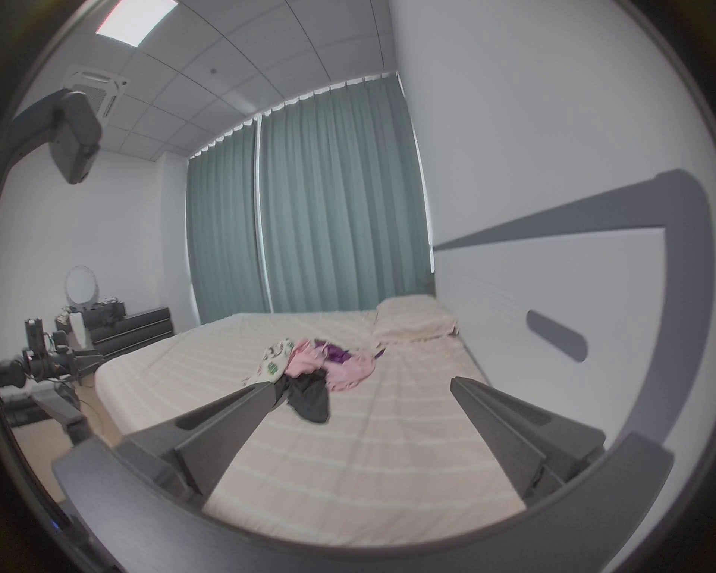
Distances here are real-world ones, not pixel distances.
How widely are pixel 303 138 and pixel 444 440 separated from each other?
2581 mm

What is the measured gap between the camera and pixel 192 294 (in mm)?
2468

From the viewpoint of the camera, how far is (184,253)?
2.332 metres

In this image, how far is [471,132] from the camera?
0.402 metres

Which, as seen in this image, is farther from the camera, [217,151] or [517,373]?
[217,151]

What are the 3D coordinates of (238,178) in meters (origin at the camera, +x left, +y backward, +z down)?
(1.504, -2.023, -1.369)

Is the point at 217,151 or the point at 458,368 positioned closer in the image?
the point at 458,368

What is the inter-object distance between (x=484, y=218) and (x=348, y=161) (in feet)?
5.622

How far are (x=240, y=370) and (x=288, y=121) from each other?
2.564 metres

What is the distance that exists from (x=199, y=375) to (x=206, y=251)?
237.1 centimetres

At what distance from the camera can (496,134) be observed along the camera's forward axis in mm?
283

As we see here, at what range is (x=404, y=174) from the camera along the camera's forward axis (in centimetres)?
164.2

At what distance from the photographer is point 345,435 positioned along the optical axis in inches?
15.62

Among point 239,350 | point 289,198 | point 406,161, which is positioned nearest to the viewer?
point 239,350

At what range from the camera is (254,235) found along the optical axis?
2.066 m

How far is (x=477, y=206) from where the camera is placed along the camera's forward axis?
1.602ft

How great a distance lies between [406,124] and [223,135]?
254.9 cm

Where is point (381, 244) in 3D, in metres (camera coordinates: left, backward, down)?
(-0.228, -1.804, -0.401)

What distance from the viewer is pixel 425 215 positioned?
5.473ft

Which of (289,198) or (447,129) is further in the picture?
(289,198)

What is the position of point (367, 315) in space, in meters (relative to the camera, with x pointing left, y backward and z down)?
(-0.077, -1.388, 0.209)

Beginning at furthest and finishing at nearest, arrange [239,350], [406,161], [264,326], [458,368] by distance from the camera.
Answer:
[406,161]
[264,326]
[239,350]
[458,368]

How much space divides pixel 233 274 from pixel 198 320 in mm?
1216
